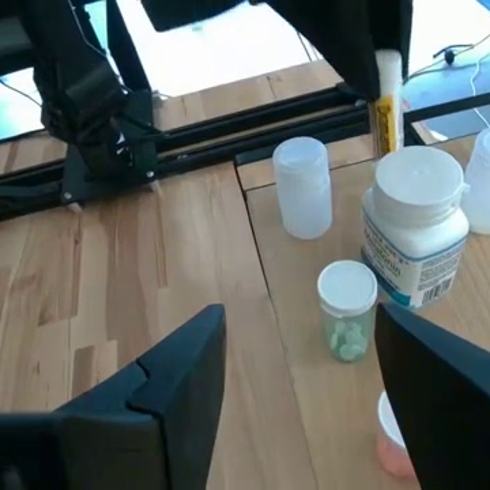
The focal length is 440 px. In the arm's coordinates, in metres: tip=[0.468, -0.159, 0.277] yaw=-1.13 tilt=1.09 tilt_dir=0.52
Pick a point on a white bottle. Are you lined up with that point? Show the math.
White bottle: pixel (415, 225)
Where the gripper would land, going straight down: (328, 468)
Offset right in the picture ≈ 0.051 m
Offset up in the picture ≈ 0.082 m
Picture right, in the arm's axes = (cos(yaw), sin(yaw)) = (cos(-1.13), sin(-1.13)) = (0.427, -0.904)
Picture up, in the arm's axes = (-sin(yaw), cos(yaw)) = (0.904, 0.427)
Move = offset right × picture right + offset up × picture up = 0.051 × (0.427, -0.904) + 0.082 × (0.904, 0.427) = (0.096, -0.011) m
Goal = tip + move = (0.468, -0.159) + (0.096, -0.011) = (0.564, -0.170) m
Length of the move = √(0.096² + (-0.011)²) = 0.097 m
Lined up (within 0.02 m)? 0.097 ≥ 0.02, so no
